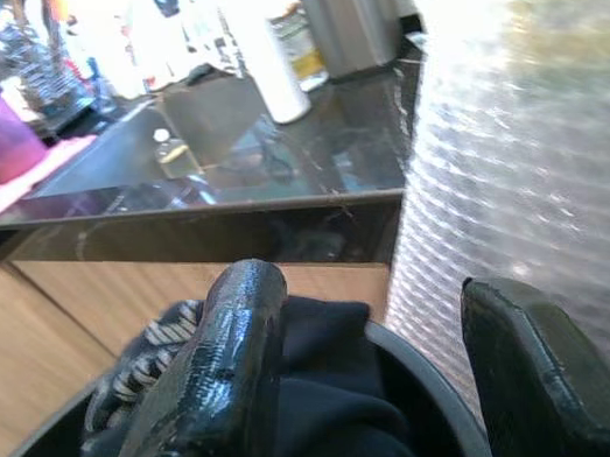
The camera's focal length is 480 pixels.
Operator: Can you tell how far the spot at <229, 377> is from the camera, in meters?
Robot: It's roughly 0.06 meters from the lens.
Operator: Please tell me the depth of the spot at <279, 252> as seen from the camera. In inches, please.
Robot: I'd estimate 23 inches.
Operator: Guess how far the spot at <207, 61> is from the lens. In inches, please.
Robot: 40 inches or so.
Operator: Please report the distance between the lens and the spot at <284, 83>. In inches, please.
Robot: 25 inches, roughly.
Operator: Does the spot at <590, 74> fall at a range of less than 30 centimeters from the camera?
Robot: yep
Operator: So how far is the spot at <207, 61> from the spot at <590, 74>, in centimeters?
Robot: 97 centimeters
